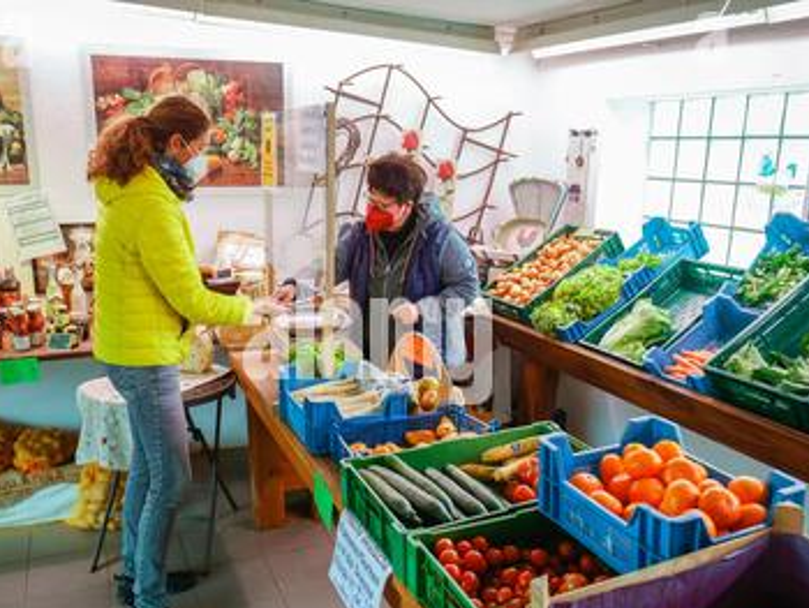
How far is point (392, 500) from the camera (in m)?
1.72
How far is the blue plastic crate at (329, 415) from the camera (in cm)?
219.1
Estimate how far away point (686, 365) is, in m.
3.11
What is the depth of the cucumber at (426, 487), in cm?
183.8
